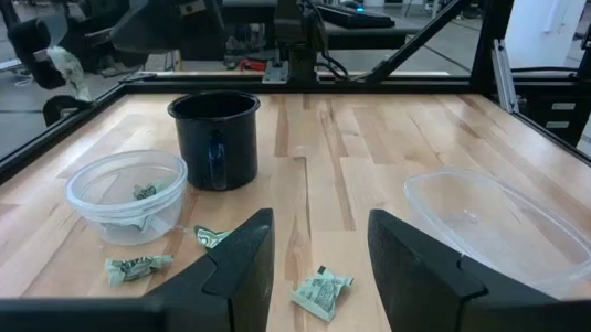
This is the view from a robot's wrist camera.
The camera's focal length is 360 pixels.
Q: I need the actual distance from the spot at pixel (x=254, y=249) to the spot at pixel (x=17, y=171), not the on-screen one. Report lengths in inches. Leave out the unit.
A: 20
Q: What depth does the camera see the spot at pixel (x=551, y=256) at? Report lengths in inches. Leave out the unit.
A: 13
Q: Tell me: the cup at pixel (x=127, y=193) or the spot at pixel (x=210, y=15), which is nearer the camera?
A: spot at pixel (x=210, y=15)
